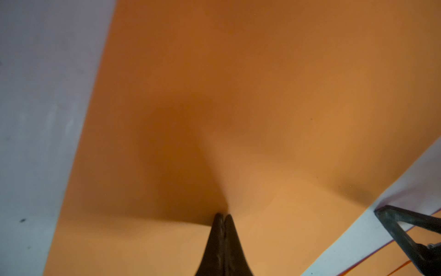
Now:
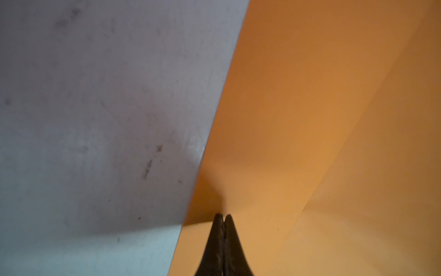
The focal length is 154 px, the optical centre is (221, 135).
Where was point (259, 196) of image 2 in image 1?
[321, 250]
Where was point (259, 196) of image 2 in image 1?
[322, 250]
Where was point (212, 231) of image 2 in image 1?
on the gripper
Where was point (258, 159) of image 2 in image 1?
[333, 229]
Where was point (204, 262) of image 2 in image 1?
on the gripper
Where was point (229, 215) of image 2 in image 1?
on the gripper
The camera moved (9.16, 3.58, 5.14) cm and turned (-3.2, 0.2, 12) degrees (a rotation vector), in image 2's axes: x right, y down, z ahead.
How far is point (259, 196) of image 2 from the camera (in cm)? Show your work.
Match in image 1: (322, 250)
Lens distortion: small, but non-square pixels can throw off triangulation
Depth ≈ 10.6 cm
